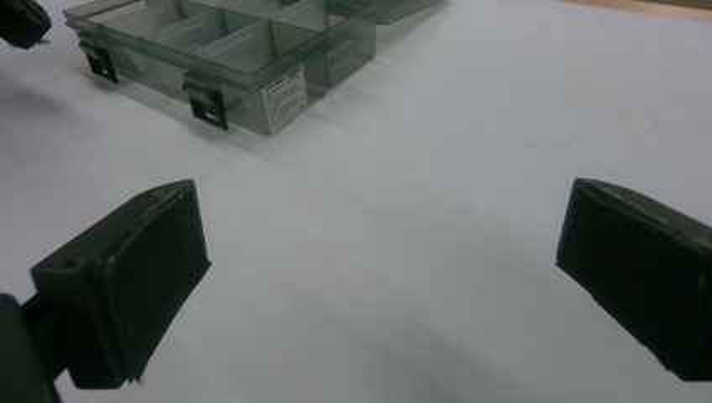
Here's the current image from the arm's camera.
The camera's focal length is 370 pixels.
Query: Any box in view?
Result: Yes.
